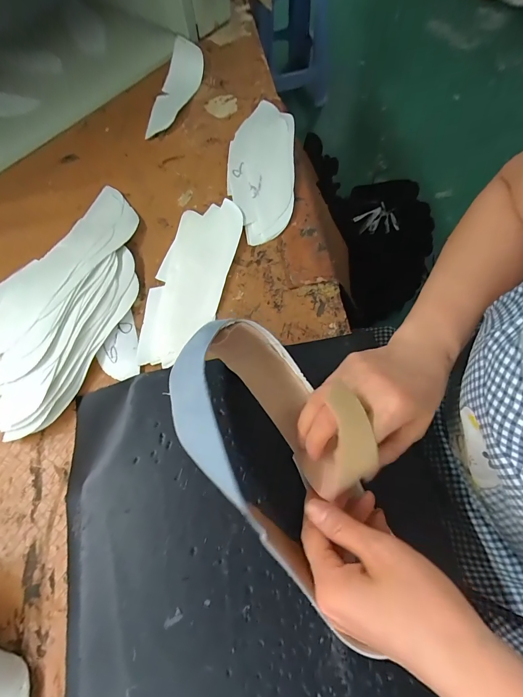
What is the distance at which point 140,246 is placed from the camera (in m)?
0.420

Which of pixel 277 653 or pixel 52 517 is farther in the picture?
pixel 52 517

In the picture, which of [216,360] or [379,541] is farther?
[216,360]

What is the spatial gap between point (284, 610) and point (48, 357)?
31.8 centimetres

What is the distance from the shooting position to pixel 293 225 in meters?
0.421

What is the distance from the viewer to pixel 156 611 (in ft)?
0.861

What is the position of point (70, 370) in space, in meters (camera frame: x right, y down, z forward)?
(-0.199, 0.023, 0.345)

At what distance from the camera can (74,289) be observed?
36.8 cm

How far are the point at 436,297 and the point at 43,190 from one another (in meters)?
0.521

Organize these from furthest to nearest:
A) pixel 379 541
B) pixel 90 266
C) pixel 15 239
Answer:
1. pixel 15 239
2. pixel 90 266
3. pixel 379 541

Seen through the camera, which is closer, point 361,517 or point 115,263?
point 361,517

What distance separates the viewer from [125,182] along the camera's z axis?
1.507ft

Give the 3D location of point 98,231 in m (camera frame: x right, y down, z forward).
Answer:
(-0.203, -0.145, 0.410)

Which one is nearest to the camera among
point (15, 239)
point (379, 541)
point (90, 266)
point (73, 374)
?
point (379, 541)

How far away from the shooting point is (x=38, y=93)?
0.517 meters

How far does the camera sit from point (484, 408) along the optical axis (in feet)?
0.738

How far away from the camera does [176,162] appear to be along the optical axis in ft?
1.584

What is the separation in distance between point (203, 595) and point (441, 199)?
1473mm

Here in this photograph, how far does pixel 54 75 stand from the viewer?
0.518 m

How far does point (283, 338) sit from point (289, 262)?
3.95 inches

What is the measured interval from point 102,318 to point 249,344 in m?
0.180

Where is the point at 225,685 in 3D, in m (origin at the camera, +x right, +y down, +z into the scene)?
(-0.027, 0.249, 0.244)

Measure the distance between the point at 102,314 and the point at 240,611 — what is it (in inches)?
12.49
